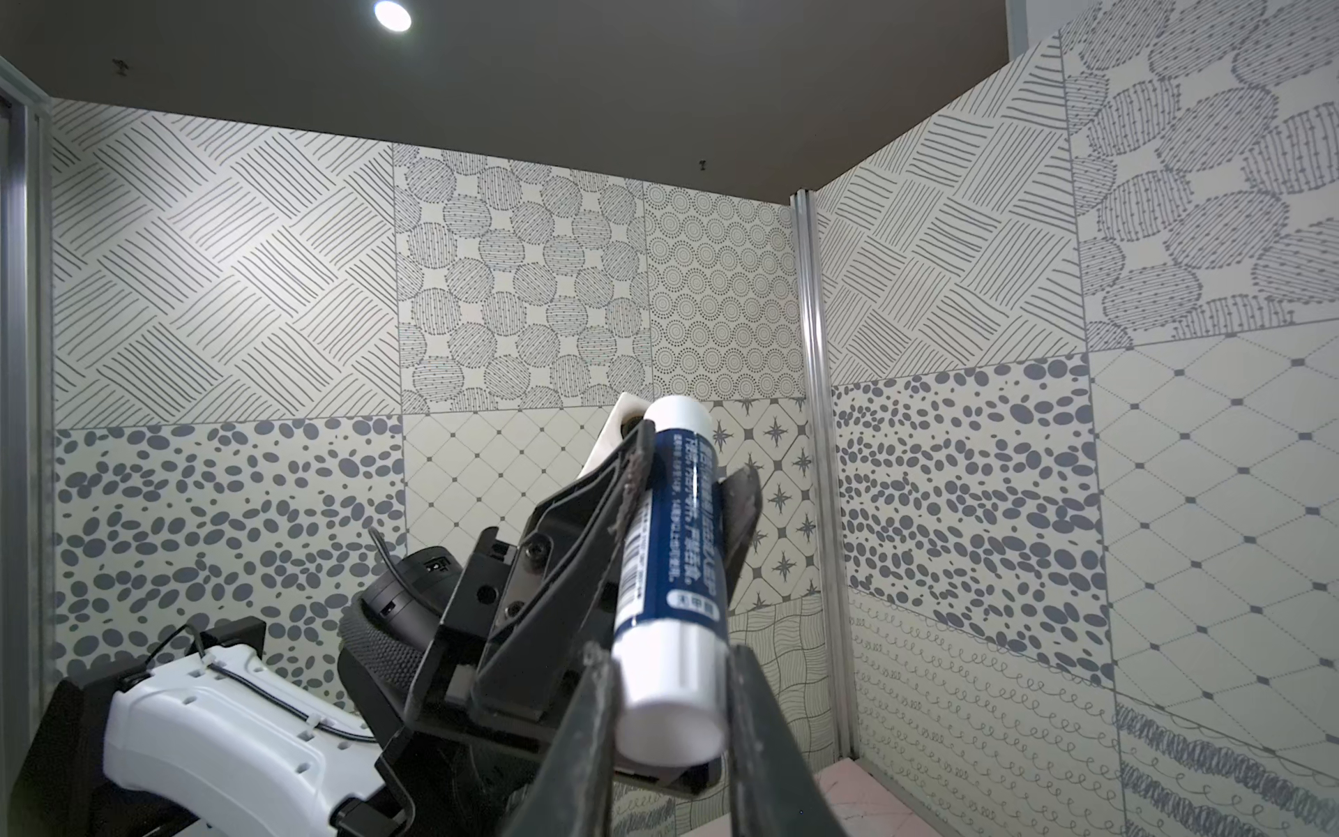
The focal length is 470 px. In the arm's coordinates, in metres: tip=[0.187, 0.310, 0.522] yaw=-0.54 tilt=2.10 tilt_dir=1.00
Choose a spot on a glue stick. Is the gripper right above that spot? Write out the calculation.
Glue stick: at (671, 640)
Going straight down, the gripper lands at: (666, 676)
Gap right in the image ≈ 0.002 m
Gap up in the image ≈ -0.011 m, ignoring height (the point only appears above the landing spot because of the viewpoint)
Image right, in the arm's axes = (cos(yaw), sin(yaw)) = (cos(-0.54), sin(-0.54)) = (0.858, -0.514)
Image up, in the arm's axes = (-sin(yaw), cos(yaw)) = (0.514, 0.858)
Move = gap right × image right + gap up × image up = 0.002 × (0.858, -0.514) + (-0.011) × (0.514, 0.858) = (-0.004, -0.010) m
New position = tip + move = (0.187, 0.310) + (-0.004, -0.010) = (0.183, 0.300) m
Length of the move = √((-0.004)² + (-0.010)²) = 0.011 m
Lined up (within 0.02 m)? 0.011 < 0.02, so yes
